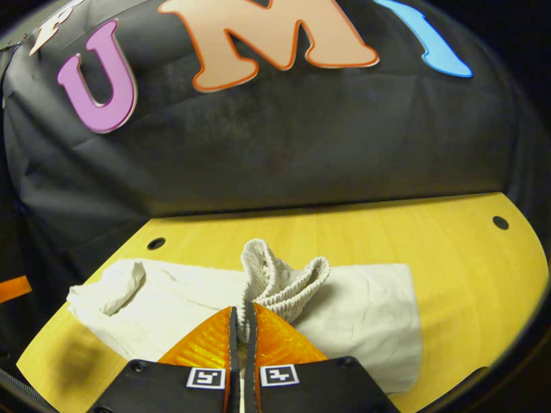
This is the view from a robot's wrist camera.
<question>Identify the one closer to the camera: the surface at (389, 319) or the surface at (372, 234).
A: the surface at (372, 234)
B: the surface at (389, 319)</question>
<answer>B</answer>
<question>In terms of distance from the camera, does the surface at (320, 239) exceed the surface at (140, 244)?
A: No
B: Yes</question>
<answer>A</answer>
<question>Find the distance between the surface at (371, 192) and the camera.
A: 28.5 cm
B: 46.1 cm</question>
<answer>B</answer>
<question>Next, the distance between the surface at (219, 92) and the surface at (372, 234).
A: 42.1 cm
B: 22.7 cm
C: 12.2 cm
D: 78.1 cm</question>
<answer>A</answer>
<question>From where this photo was taken, how far away is the surface at (219, 92)?
A: 70.3 cm
B: 34.3 cm
C: 49.1 cm</question>
<answer>B</answer>
<question>please estimate depth for the surface at (88, 163)
A: 29.6 cm
B: 43.2 cm</question>
<answer>B</answer>
